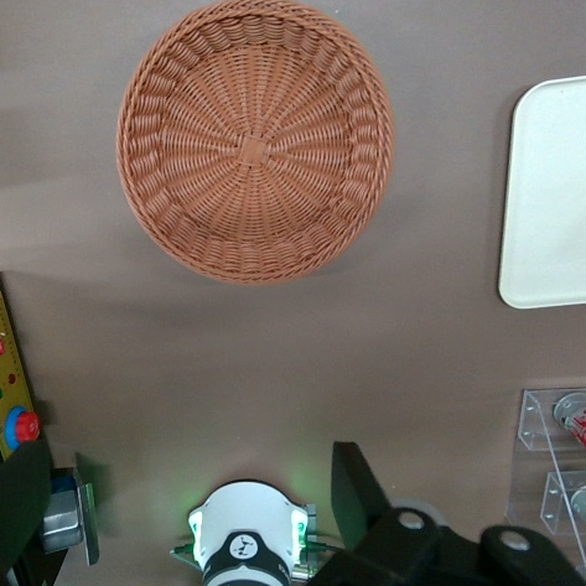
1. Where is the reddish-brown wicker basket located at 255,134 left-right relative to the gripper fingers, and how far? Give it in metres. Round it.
0.04 m right.
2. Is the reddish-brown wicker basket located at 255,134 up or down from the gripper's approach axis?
Up.
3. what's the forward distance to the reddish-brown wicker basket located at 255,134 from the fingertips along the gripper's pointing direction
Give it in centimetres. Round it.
About 41 cm.
